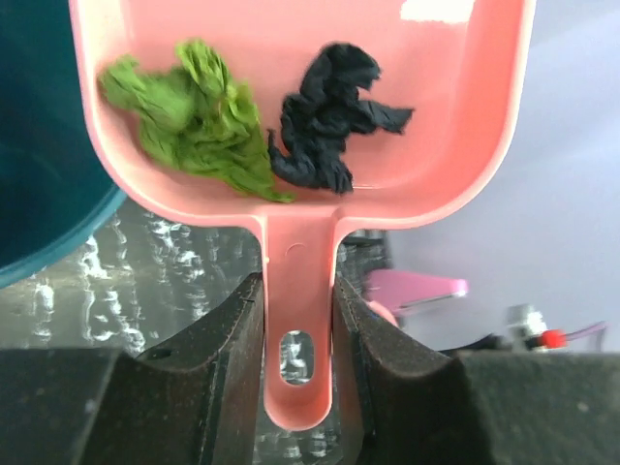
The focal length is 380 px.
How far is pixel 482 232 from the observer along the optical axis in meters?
0.851

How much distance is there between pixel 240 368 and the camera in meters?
0.083

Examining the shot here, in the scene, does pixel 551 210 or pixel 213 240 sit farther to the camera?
pixel 551 210

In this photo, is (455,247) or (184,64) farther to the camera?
(455,247)

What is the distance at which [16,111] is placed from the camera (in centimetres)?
31.5

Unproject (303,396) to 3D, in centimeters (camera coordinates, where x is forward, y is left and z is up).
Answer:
(14.3, 0.0, -6.1)

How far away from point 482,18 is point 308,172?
0.081 metres

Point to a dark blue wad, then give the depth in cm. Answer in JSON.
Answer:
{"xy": [329, 116], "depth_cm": 14.2}

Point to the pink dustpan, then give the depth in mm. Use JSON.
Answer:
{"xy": [310, 208], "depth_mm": 132}

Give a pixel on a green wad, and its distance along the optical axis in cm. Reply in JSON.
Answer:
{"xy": [184, 107], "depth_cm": 13.6}

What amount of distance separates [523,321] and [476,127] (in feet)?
1.219

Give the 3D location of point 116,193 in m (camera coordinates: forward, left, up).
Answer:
(0.212, 0.105, 0.024)

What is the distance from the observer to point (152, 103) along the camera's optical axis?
0.130m

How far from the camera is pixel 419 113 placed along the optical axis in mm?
146

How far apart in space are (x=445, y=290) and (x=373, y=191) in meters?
0.675

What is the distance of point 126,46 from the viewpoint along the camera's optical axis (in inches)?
5.40

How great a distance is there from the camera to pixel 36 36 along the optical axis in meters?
0.261

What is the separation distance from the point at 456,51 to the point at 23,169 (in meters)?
0.358

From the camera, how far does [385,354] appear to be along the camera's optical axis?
7.2cm

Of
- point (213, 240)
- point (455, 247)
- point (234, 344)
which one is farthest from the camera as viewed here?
point (455, 247)
